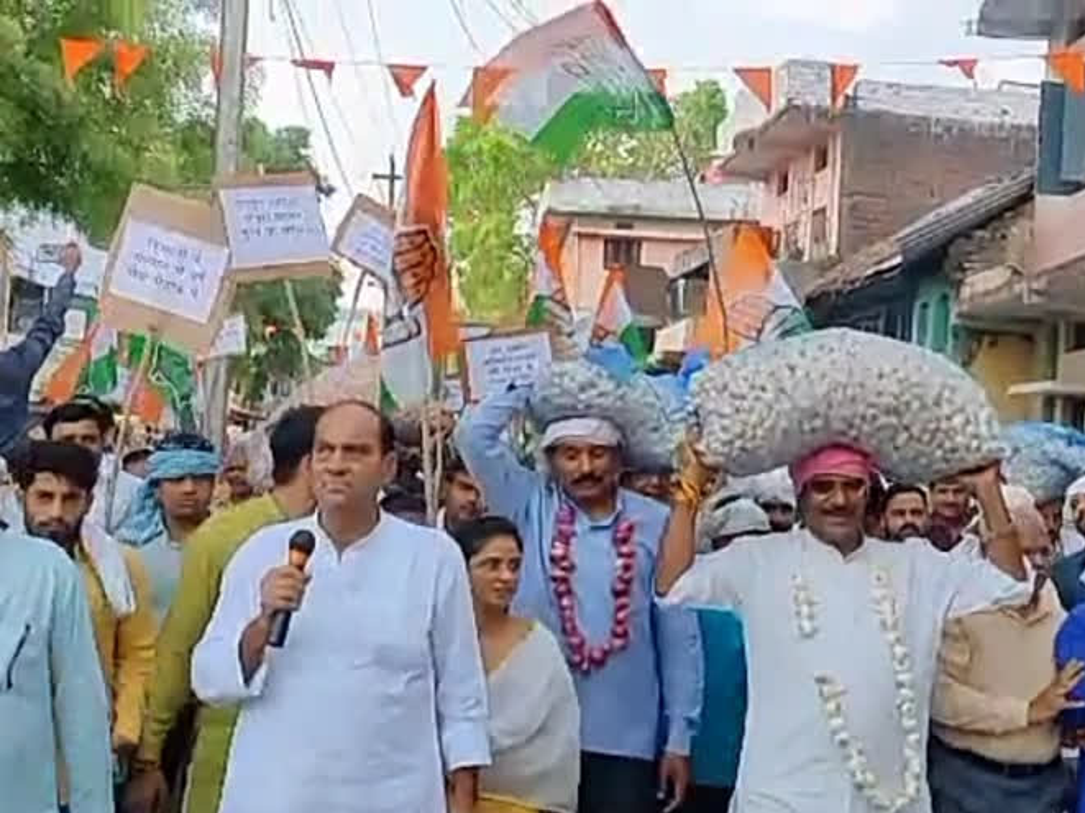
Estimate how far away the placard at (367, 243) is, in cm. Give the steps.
Edges: (335, 230), (391, 265)
True size ≈ 27.4 cm
Size in the image = √((391 − 335)² + (265 − 230)²) = 66 px
Focal length ≈ 2220 px
Distance from the camera = focal length × true size ÷ size in the image = 2220 × 27.4 ÷ 66 = 921.6 cm
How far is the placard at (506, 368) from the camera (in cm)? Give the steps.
Edges: (463, 359), (552, 359)
True size ≈ 34.5 cm
Size in the image = 552 − 463 = 89 px
Distance from the camera = focal length × true size ÷ size in the image = 2220 × 34.5 ÷ 89 = 860.6 cm
